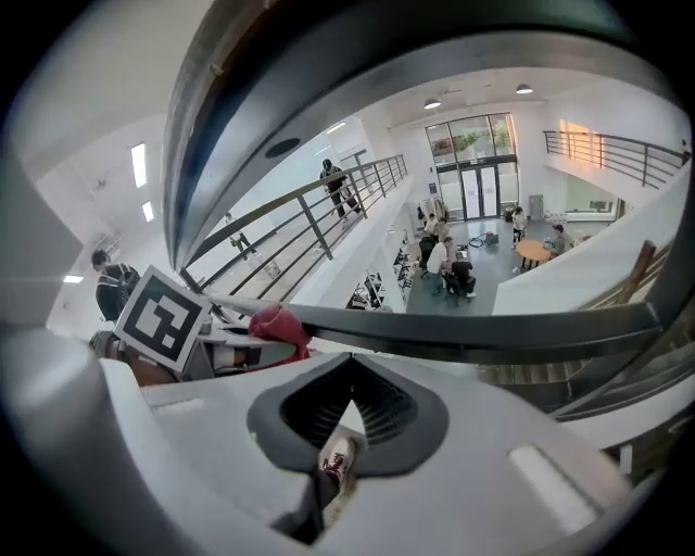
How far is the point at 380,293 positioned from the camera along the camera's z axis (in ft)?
14.14

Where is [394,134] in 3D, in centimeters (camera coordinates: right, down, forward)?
(167.6, -560.0, 521.4)

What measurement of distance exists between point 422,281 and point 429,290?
0.42 m

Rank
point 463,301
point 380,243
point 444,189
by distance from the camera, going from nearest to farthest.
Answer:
point 380,243, point 463,301, point 444,189

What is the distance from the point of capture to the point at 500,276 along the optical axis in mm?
3722

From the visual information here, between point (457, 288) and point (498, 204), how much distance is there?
5.63 metres

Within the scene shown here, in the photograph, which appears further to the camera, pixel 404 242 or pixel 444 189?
pixel 444 189

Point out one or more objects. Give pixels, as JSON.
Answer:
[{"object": "handrail", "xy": [489, 328]}]

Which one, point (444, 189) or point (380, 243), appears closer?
point (380, 243)

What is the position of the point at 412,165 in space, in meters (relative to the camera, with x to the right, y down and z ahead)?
(2.459, -4.518, 5.809)

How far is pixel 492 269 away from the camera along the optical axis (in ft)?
13.12

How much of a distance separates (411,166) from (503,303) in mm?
6487

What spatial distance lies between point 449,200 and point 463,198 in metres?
0.64

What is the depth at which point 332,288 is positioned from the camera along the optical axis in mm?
1569

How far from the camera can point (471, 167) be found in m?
5.06

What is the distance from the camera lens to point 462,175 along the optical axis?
5.43 meters

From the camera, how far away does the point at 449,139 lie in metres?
4.75

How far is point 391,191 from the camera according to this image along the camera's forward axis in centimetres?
402.8
